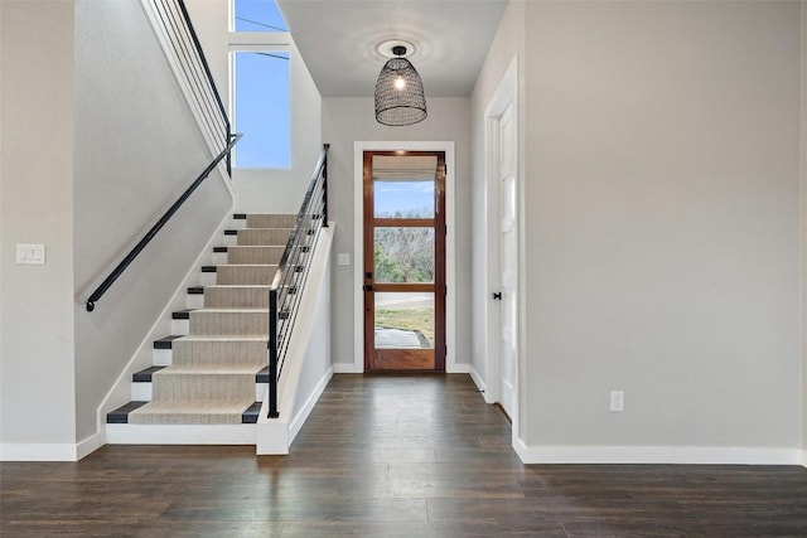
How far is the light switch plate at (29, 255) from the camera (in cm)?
259.8
